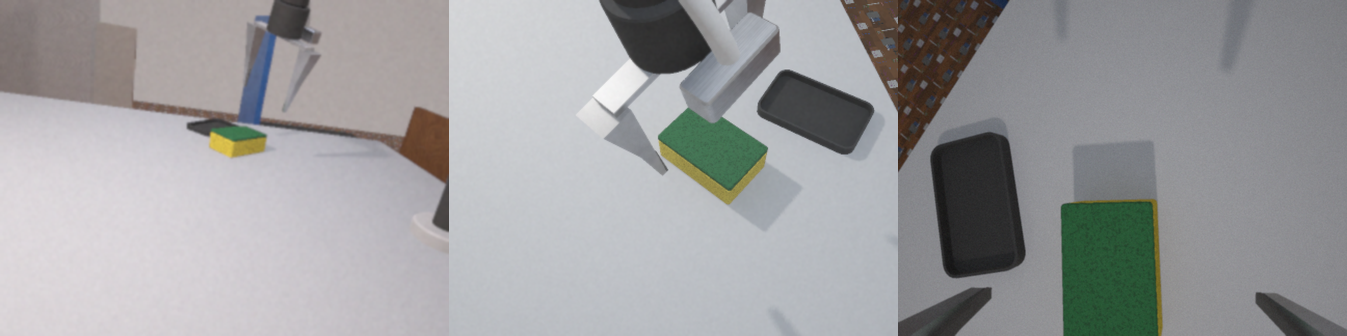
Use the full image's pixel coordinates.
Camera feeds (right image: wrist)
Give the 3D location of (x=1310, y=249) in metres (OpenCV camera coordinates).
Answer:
(0.135, 0.059, 0.203)

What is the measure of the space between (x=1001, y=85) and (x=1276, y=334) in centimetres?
30.7

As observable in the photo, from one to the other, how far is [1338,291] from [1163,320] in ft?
0.414

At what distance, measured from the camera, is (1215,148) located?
221 mm

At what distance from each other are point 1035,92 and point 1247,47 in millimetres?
182

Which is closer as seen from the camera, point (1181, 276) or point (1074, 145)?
point (1181, 276)

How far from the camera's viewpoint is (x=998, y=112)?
265mm

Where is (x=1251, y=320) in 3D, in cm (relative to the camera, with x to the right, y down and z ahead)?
(9.5, 11.3, 20.9)

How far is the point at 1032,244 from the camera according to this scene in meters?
0.250

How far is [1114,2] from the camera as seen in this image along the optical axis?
0.247 metres

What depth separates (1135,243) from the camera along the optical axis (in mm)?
191

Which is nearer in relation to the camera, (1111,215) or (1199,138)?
(1111,215)

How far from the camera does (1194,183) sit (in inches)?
8.80

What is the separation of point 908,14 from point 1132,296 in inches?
77.33

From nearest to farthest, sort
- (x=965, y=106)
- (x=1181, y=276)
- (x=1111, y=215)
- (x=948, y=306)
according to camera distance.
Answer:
1. (x=948, y=306)
2. (x=1111, y=215)
3. (x=1181, y=276)
4. (x=965, y=106)

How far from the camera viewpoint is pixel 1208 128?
0.734 ft

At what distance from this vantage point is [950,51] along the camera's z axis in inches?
56.31
